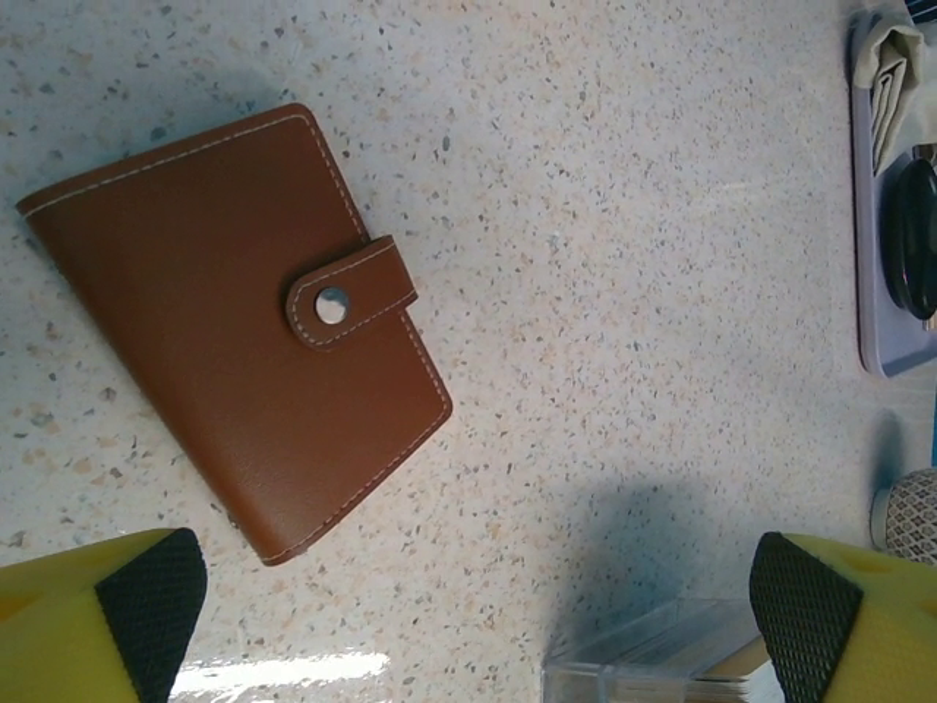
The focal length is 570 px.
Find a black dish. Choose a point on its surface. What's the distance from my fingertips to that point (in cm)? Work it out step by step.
Where the fingertips would meet: at (476, 560), depth ≈ 9.3 cm
Black dish: at (909, 233), depth ≈ 50.4 cm
Forward = object depth - fingertip depth = 50.4 - 9.3 = 41.1 cm
Right of the fingertips ≈ 39.3 cm
Down from the fingertips ≈ -13.9 cm
Total distance = √(forward² + right² + down²) = √(41.1² + 39.3² + (-13.9)²) = 58.5 cm
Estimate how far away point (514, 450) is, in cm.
22.7
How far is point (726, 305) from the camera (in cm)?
33.6
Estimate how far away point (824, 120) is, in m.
0.433
